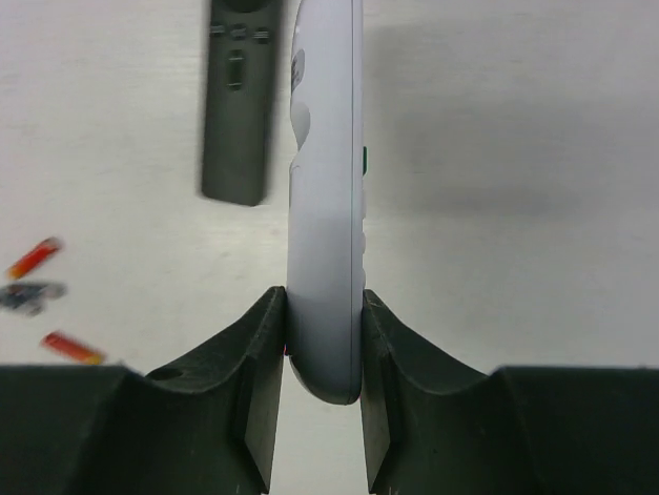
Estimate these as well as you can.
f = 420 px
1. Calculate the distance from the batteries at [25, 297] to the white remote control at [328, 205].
It comes to 28.0 cm.
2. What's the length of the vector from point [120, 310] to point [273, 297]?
Roughly 21.1 cm.
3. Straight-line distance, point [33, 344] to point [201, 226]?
17.9 cm or so.
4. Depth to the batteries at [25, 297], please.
The depth is 29.0 cm.
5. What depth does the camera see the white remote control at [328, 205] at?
11.9 cm.
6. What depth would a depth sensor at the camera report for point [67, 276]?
28.8 cm from the camera.
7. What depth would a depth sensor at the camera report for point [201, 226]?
Depth: 26.1 cm.
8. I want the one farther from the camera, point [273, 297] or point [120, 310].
My answer is point [120, 310].
